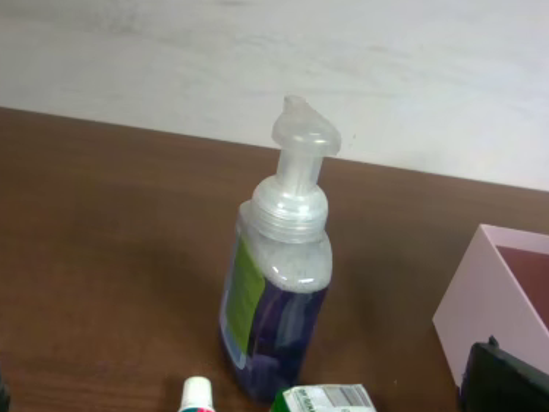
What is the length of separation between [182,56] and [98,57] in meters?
0.104

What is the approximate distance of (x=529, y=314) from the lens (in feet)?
0.865

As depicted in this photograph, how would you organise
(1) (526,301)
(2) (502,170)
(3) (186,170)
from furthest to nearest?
(2) (502,170), (3) (186,170), (1) (526,301)

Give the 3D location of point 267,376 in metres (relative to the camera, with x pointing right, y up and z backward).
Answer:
(-0.005, -0.099, -0.279)

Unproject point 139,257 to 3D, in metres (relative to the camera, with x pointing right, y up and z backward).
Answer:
(-0.112, -0.042, -0.387)

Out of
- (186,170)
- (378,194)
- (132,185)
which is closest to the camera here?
(132,185)

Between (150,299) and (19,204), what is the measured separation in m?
0.174

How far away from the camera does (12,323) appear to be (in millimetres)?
302

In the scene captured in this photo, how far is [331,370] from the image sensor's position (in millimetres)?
324

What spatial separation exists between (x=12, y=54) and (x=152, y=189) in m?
0.274

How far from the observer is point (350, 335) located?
357 mm

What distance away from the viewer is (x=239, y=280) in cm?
27.1

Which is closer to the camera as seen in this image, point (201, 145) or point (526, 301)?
point (526, 301)

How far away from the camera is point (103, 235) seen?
15.87 inches

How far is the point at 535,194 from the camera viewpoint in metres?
0.657

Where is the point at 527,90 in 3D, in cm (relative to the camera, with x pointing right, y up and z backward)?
(30.8, 14.2, -60.3)

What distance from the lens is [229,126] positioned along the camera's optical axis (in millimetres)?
617

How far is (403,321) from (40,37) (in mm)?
516

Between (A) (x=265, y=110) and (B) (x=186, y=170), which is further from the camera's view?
(A) (x=265, y=110)

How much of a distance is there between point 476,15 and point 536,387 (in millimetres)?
572

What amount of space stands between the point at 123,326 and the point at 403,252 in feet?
0.904

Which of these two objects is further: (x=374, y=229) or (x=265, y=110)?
(x=265, y=110)

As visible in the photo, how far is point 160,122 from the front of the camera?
0.613m
